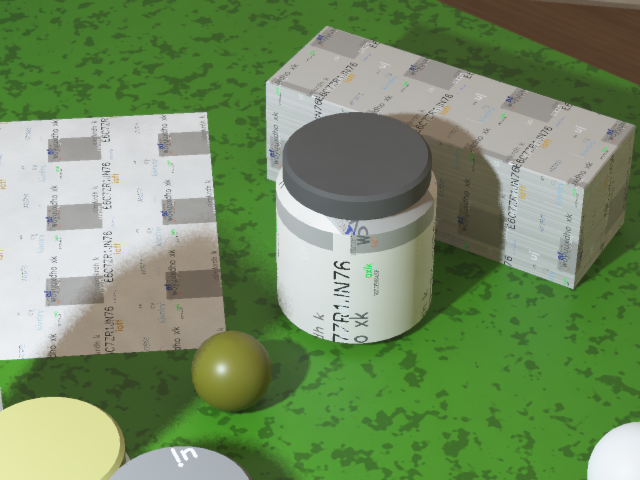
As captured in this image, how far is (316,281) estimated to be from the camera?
3.380 feet

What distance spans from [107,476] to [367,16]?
0.536 meters

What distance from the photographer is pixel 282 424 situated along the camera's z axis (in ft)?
3.317

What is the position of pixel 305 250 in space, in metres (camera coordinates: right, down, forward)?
(-0.007, 0.005, 1.022)

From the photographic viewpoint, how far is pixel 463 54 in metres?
1.268

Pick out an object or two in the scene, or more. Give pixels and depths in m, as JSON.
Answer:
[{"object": "box", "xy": [485, 147], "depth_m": 1.078}]

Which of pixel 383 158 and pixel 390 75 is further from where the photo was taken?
pixel 390 75

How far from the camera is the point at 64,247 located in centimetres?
111.8

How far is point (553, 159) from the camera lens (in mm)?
1070

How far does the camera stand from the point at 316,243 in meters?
1.015

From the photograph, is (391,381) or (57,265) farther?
(57,265)

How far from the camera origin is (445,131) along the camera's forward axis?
108.9 cm

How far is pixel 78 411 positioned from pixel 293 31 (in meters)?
0.477

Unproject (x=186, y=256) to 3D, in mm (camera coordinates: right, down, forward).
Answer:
(-72, 9, 1112)

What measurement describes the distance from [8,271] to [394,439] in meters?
0.240

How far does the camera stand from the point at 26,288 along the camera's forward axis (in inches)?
42.93

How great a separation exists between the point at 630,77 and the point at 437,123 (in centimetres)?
173.0

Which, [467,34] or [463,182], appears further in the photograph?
[467,34]
